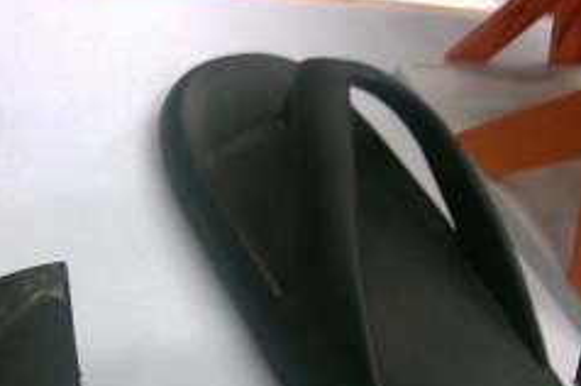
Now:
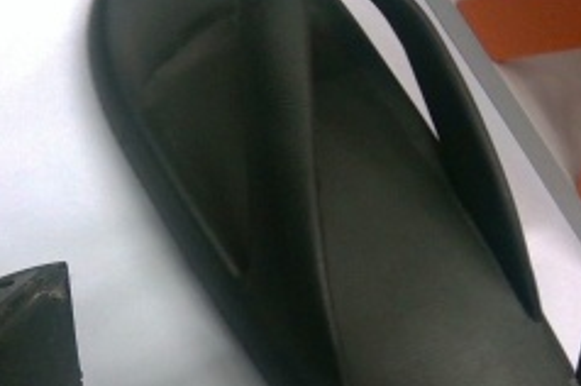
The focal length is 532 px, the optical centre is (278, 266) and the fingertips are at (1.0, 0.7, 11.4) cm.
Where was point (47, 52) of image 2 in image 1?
[126, 129]
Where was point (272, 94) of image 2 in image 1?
[319, 151]
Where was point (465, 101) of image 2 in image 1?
[476, 185]
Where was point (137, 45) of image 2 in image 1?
[203, 129]
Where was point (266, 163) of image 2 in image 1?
[312, 201]
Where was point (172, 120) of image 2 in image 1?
[227, 182]
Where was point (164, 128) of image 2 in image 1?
[222, 185]
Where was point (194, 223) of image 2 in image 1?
[243, 251]
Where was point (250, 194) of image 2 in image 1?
[296, 227]
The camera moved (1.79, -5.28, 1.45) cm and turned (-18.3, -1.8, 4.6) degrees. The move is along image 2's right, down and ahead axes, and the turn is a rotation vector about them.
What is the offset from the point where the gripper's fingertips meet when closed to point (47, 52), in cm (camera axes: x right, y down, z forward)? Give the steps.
Match in image 1: (126, 129)
Lens distortion: small
Corrected for the turn = (126, 129) rotated by (18.3, 1.8, -4.6) degrees = (104, -59)
Parallax in y = -59 − 52 = -111 px
Pixels from centre = -59 − 266 = -325 px
Depth = (focal length × move down − pixels from centre × move ahead) / parallax = (532 × (-5.28) − (-325) × 1.45) / (-111) = (-2808.96 − (-471.25)) / (-111) = -2337.71 / (-111) = 21.1 cm
Right of the camera = (x − centre x) × depth / focal length = (47 − 278) × 21.1 / 532 = -9.2 cm
Down from the camera = (y − centre y) × depth / focal length = (52 − 266) × 21.1 / 532 = -8.5 cm
From the fingertips = (right, down, depth) − fingertips = (-9.2, -8.5, 21.1) − (1.0, 0.7, 11.4) = (-10.2, -9.2, 9.7) cm
Between the fingers? no
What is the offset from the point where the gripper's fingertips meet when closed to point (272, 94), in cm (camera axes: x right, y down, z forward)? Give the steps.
Match in image 1: (319, 151)
Lens distortion: small
Corrected for the turn = (319, 151) rotated by (18.3, 1.8, -4.6) degrees = (325, -52)
Parallax in y = -52 − 94 = -146 px
Pixels from centre = -52 − 266 = -318 px
Depth = (focal length × move down − pixels from centre × move ahead) / parallax = (532 × (-5.28) − (-318) × 1.45) / (-146) = (-2808.96 − (-461.1)) / (-146) = -2347.86 / (-146) = 16.1 cm
Right of the camera = (x − centre x) × depth / focal length = (272 − 278) × 16.1 / 532 = -0.2 cm
Down from the camera = (y − centre y) × depth / focal length = (94 − 266) × 16.1 / 532 = -5.2 cm
From the fingertips = (right, down, depth) − fingertips = (-0.2, -5.2, 16.1) − (1.0, 0.7, 11.4) = (-1.2, -5.9, 4.7) cm
Between the fingers? no
